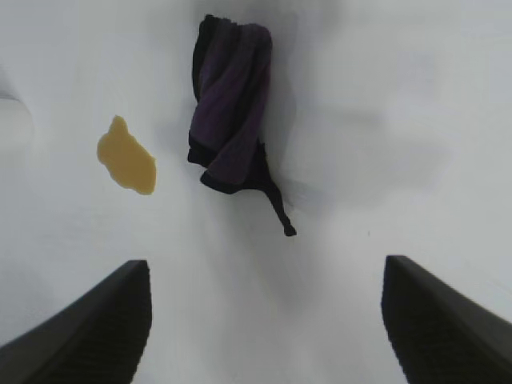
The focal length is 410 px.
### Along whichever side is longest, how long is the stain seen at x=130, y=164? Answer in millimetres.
67mm

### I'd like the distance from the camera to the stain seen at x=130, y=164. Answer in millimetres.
351mm

